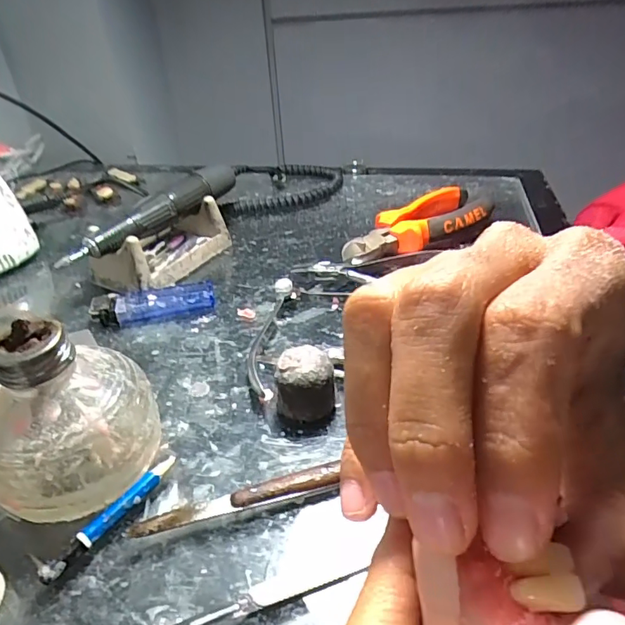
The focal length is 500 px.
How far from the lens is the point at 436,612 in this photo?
8.7 cm

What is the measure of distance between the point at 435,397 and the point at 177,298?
0.909ft

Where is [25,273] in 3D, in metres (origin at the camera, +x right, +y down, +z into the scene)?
(-0.232, -0.031, 0.404)

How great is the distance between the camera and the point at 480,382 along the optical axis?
9.1 centimetres

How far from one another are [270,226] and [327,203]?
2.64 inches

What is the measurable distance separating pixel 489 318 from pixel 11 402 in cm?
19.7

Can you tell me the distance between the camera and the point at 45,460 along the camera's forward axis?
195 millimetres

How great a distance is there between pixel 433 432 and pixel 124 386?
6.70 inches

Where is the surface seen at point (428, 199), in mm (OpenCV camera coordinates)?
(100, -97, 428)

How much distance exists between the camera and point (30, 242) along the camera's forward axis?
0.410 m

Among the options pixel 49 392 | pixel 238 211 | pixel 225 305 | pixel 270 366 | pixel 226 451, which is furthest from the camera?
pixel 238 211

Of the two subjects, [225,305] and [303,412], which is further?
[225,305]

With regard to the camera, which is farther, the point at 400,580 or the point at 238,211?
the point at 238,211

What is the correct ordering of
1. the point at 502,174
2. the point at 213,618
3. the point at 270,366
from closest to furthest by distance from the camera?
the point at 213,618 → the point at 270,366 → the point at 502,174

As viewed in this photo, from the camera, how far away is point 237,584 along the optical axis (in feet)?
0.629

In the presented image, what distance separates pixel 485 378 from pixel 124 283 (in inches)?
12.50

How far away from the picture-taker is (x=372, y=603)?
0.305ft

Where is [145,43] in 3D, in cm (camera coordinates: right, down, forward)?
(-22.6, -36.4, 67.6)

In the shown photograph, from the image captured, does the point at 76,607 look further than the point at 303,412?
No

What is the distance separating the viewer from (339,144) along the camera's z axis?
1073 millimetres

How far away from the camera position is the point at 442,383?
0.088 m

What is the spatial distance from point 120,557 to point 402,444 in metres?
0.167

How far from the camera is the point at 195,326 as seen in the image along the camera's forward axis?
0.330m
